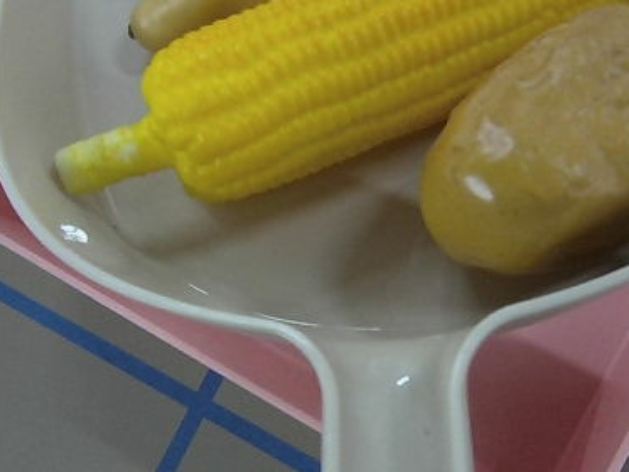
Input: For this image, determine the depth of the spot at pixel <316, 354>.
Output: 15cm
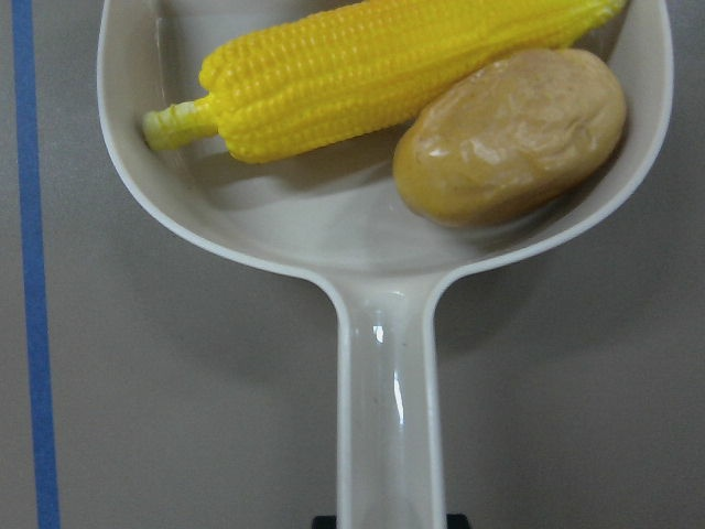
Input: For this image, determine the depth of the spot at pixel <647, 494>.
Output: 22cm
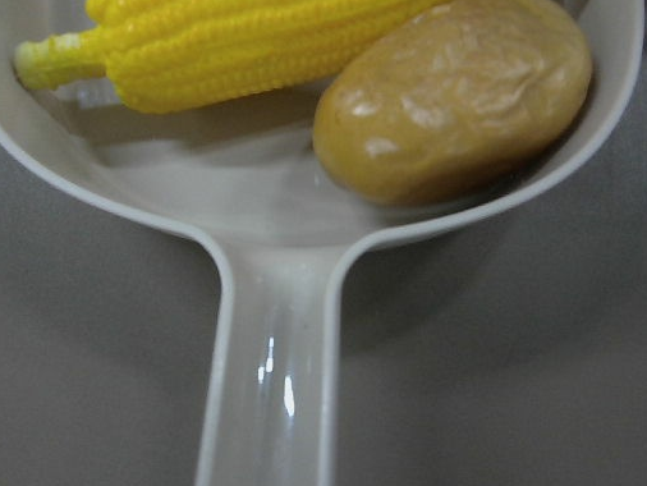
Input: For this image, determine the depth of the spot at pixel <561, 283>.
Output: 22cm
